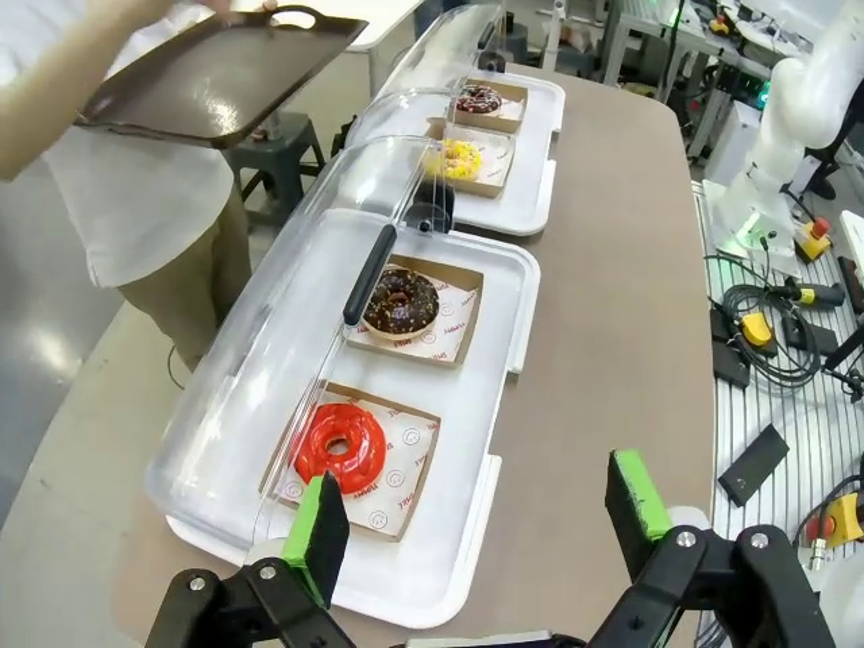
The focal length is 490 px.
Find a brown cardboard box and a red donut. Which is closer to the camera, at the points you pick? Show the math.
Brown cardboard box: pixel (466, 280), depth ≈ 60.0 cm
Red donut: pixel (338, 421), depth ≈ 46.5 cm
Comparison: 46.5 < 60.0
Closer to the camera: red donut
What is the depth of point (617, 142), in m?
0.834
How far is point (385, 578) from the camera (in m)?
0.401
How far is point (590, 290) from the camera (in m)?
0.655
